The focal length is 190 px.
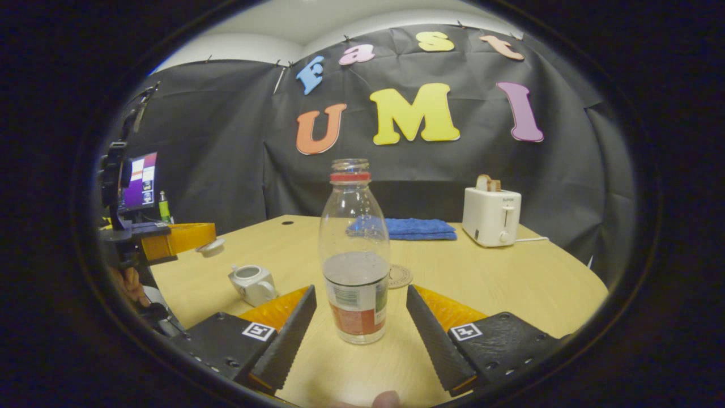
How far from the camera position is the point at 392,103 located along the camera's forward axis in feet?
2.13

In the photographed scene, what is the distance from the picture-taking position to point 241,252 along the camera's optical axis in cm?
43.7

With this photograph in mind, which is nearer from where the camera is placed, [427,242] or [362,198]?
[362,198]

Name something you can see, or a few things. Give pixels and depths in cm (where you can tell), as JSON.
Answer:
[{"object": "coaster", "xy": [399, 276], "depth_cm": 31.8}, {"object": "open teapot", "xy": [253, 284], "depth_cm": 19.3}, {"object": "table", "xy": [510, 283]}, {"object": "teapot lid", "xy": [210, 247]}, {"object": "water bottle", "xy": [355, 255]}]

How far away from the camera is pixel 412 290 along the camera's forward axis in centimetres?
12.8

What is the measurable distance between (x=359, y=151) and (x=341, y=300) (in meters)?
0.72

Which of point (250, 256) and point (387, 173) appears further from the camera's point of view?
point (387, 173)

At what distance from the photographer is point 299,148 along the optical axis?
91.7 cm

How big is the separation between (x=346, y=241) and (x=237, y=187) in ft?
3.87

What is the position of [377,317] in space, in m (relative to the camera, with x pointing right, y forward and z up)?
(0.013, 0.141, -0.115)

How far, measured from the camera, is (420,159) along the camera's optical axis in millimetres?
632

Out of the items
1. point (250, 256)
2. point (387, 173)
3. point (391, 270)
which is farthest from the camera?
point (387, 173)

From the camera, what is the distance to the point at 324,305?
0.24m

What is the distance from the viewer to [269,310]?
0.293 ft

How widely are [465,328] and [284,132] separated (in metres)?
1.23

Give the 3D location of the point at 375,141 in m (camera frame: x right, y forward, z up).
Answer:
(0.050, 0.706, 0.314)

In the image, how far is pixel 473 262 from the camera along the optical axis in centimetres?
33.6

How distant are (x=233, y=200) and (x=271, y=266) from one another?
880 millimetres
